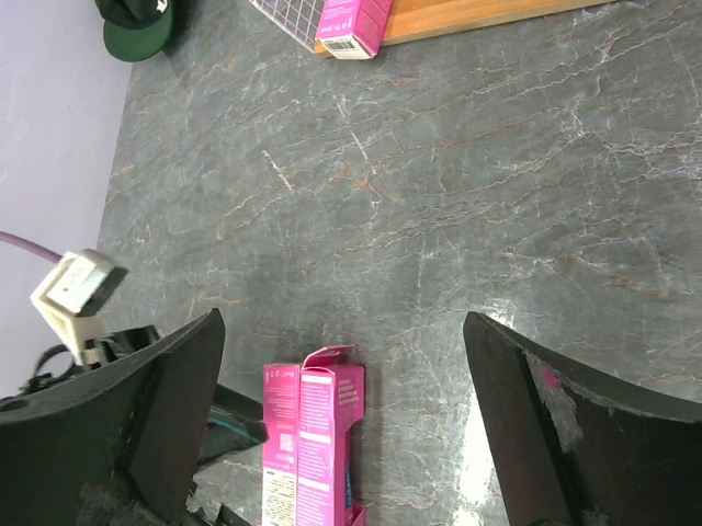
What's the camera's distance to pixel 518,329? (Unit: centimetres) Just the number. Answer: 25.3
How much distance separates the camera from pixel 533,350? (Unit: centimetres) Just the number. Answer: 10.5
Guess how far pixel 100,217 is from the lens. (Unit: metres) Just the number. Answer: 0.640
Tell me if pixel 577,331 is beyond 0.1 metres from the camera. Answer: Yes.
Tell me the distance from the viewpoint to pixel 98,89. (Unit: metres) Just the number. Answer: 0.669
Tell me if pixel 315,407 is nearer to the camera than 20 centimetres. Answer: No.
